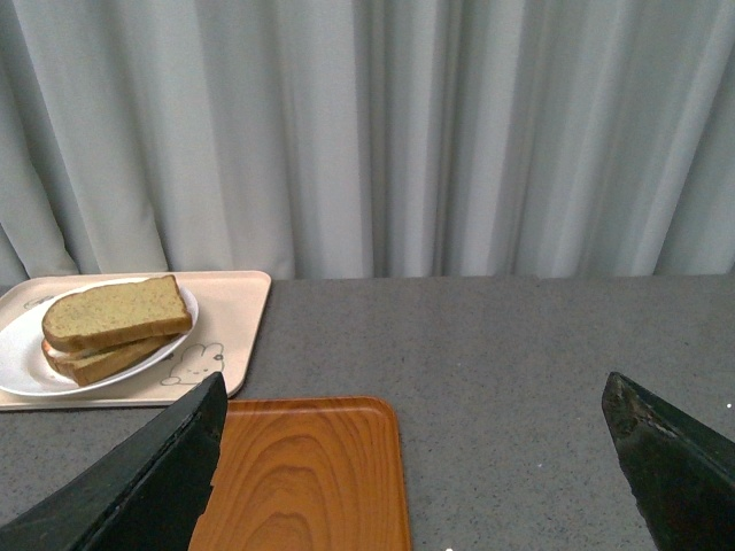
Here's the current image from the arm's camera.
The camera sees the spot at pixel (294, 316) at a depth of 632 millimeters.
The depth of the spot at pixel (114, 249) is 667 millimeters.
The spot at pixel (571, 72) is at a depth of 598 millimeters.
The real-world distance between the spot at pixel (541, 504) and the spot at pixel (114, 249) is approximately 636 millimeters.
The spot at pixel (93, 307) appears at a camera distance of 507 millimeters.
